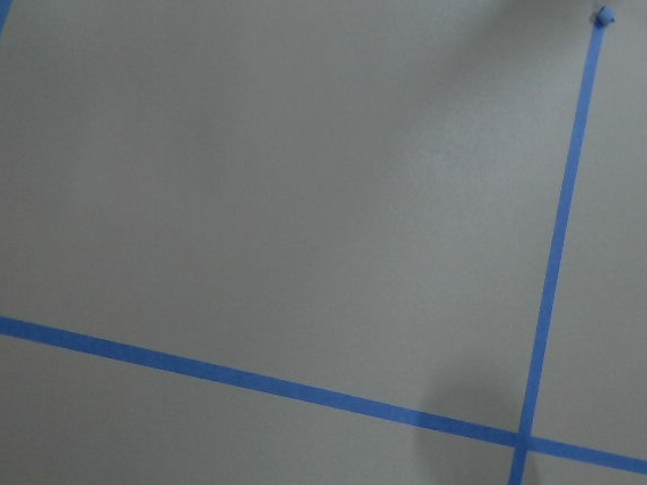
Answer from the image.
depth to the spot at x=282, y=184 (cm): 34.6
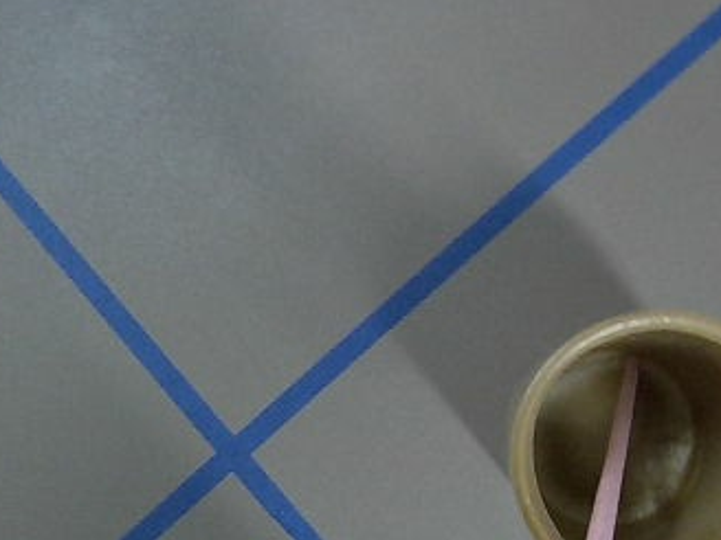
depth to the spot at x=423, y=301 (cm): 40.3
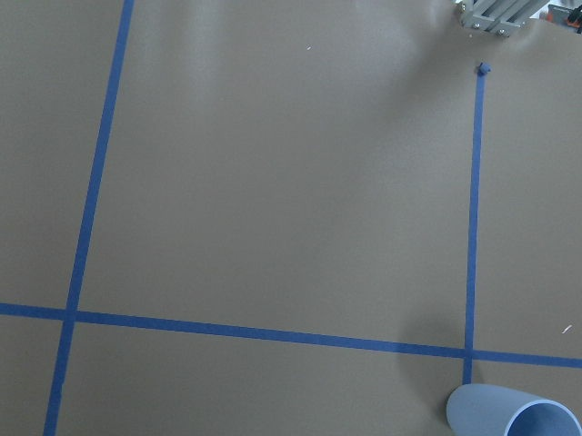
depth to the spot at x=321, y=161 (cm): 44.6
